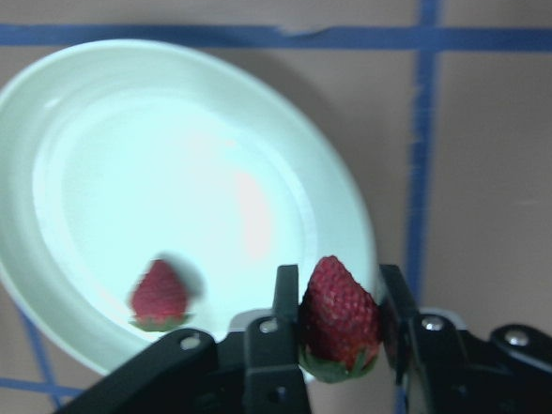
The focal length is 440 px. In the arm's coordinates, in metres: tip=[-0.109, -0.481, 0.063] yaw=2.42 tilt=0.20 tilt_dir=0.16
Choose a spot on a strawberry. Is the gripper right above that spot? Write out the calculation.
Strawberry: at (336, 314)
Where the gripper would land: (339, 293)
Error right in the picture ~ 0.000 m
Error up in the picture ~ 0.007 m, ignoring height (the point only appears below the landing spot because of the viewpoint)
Picture right, in the arm's axes = (cos(yaw), sin(yaw)) = (cos(2.42), sin(2.42)) = (-0.751, 0.661)
Picture up, in the arm's axes = (-sin(yaw), cos(yaw)) = (-0.661, -0.751)
Move = error right * picture right + error up * picture up = 0.000 * (-0.751, 0.661) + 0.007 * (-0.661, -0.751) = (-0.005, -0.005) m
New position = tip + move = (-0.109, -0.481) + (-0.005, -0.005) = (-0.114, -0.486) m
Length of the move = sqrt((-0.005)**2 + (-0.005)**2) = 0.007 m
Lined up (within 0.02 m)? 0.007 < 0.02, so yes
